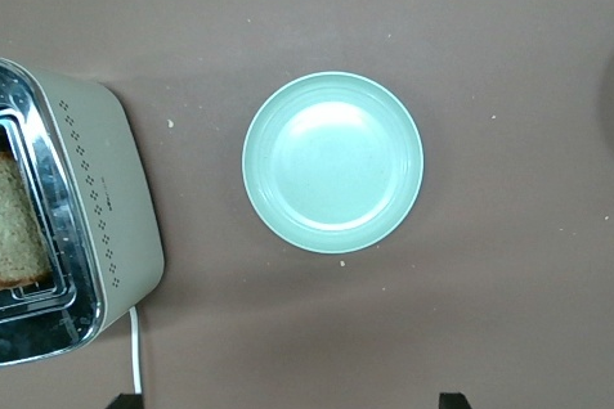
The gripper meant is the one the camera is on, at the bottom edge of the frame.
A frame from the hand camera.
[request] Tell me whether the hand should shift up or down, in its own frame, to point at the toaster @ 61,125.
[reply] It's up in the gripper's frame.
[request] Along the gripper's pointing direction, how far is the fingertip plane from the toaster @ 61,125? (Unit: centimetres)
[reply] 25.0 cm ahead.
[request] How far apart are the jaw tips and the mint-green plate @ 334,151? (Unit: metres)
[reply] Distance is 0.418 m.
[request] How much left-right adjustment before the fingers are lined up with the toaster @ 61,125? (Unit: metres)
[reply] Probably 0.205 m to the left.
